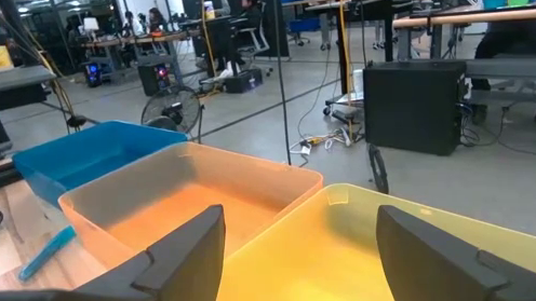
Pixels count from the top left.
As a diptych made by cutting this image in two, which panel shows the blue marker @ (65,235), right or left?
[A] right [B] left
Answer: B
Moving sideways, through which edge could the blue marker @ (65,235) leave the frame after the shorter trip: right or left?
[A] right [B] left
Answer: B
